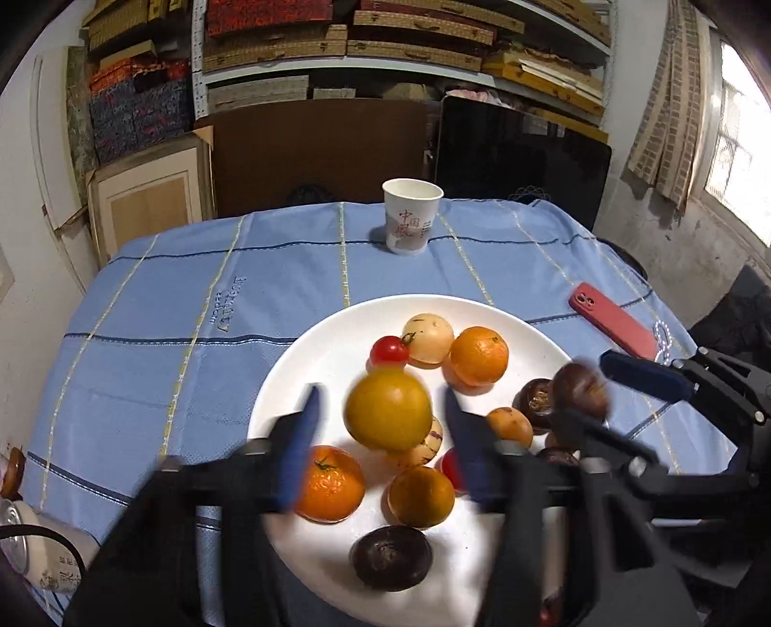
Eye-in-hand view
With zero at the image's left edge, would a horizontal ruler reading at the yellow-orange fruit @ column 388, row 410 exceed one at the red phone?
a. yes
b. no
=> b
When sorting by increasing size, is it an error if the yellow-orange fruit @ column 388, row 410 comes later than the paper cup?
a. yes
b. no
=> a
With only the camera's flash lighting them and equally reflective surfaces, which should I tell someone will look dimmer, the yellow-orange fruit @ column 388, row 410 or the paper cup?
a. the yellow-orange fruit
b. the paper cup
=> b
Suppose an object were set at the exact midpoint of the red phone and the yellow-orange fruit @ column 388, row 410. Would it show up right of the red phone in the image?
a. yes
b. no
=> b
